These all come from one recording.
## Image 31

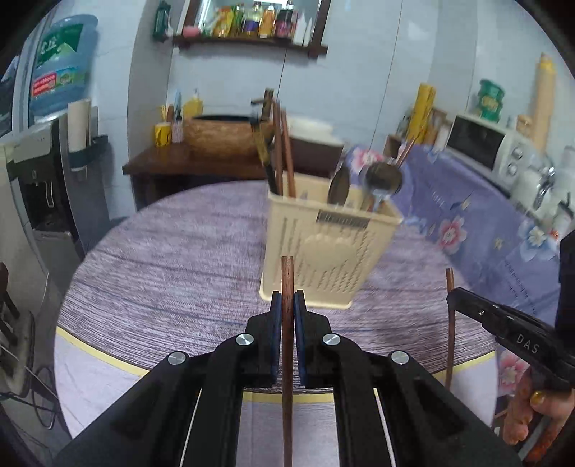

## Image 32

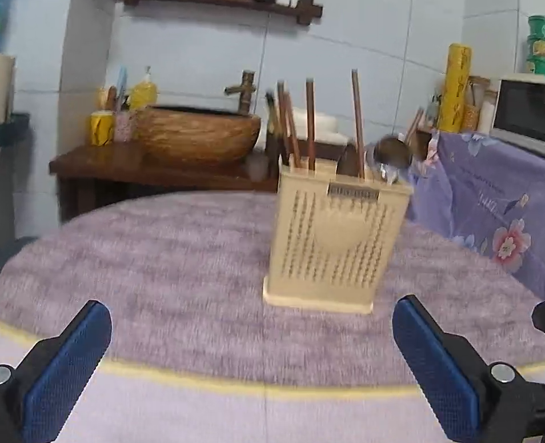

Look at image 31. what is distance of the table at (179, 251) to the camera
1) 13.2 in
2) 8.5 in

1) 13.2 in

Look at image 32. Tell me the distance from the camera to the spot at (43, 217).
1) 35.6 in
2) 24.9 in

1) 35.6 in

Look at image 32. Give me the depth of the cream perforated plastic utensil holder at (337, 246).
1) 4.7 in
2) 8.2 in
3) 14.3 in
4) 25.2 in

3) 14.3 in

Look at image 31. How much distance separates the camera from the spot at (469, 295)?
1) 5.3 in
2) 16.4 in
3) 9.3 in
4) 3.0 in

1) 5.3 in

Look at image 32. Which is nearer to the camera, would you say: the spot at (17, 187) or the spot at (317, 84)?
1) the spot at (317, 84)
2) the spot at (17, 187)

2) the spot at (17, 187)

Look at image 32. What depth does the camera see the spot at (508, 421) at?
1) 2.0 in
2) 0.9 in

1) 2.0 in

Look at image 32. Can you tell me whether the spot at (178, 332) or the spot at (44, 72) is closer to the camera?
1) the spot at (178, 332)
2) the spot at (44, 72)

1) the spot at (178, 332)

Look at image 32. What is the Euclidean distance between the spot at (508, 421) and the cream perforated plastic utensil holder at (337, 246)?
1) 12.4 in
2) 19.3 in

1) 12.4 in

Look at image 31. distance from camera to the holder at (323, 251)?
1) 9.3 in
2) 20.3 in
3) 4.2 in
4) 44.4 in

1) 9.3 in

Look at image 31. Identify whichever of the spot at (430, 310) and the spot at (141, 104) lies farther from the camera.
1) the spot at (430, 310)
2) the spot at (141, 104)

2) the spot at (141, 104)

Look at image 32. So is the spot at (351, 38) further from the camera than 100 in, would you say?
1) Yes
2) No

2) No

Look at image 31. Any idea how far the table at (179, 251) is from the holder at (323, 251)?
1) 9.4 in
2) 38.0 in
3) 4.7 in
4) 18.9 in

1) 9.4 in

